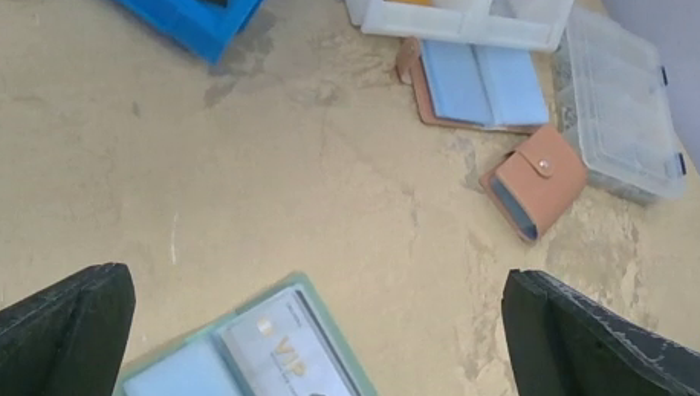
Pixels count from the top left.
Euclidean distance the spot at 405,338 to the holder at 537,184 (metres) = 0.198
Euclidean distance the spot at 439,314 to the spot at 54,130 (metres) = 0.314
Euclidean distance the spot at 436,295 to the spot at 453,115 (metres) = 0.170
